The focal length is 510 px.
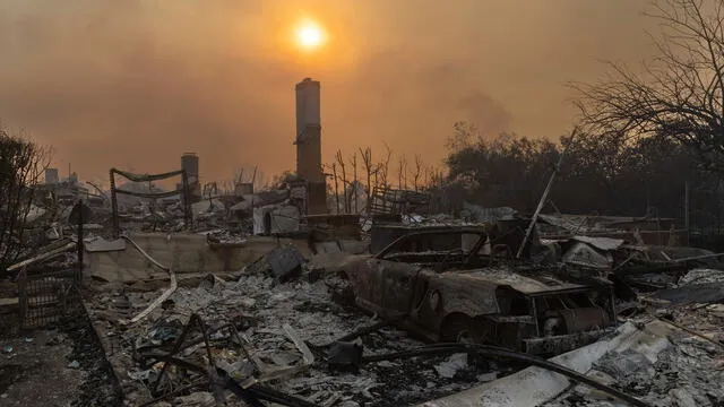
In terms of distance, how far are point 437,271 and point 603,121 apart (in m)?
6.27

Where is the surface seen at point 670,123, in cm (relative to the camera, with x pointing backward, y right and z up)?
(-1030, 619, 160)

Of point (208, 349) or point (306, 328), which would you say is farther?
point (306, 328)

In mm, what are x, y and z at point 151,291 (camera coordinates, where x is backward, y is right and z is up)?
(-10719, -4411, -1833)

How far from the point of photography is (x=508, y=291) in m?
5.47

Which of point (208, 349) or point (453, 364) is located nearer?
point (208, 349)

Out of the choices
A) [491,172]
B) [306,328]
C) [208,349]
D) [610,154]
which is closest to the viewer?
[208,349]

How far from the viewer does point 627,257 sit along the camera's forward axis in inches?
446

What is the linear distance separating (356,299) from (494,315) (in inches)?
118

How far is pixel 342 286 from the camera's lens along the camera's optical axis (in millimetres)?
8812

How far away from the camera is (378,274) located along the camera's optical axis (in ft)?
24.3

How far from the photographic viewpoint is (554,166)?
11.6m

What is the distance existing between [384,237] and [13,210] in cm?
842

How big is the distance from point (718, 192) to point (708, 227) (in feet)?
13.8

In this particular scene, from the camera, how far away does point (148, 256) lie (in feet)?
39.4

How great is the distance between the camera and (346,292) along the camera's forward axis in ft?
28.0

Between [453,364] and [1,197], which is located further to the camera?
[1,197]

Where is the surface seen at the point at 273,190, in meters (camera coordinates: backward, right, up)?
(-28.52, -4.94, 0.72)

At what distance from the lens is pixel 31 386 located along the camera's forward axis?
584 centimetres

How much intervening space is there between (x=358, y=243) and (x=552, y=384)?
10265mm

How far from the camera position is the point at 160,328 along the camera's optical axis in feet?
23.5

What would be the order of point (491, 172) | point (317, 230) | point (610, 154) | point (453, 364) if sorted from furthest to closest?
point (491, 172) → point (610, 154) → point (317, 230) → point (453, 364)

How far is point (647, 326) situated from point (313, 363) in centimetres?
394
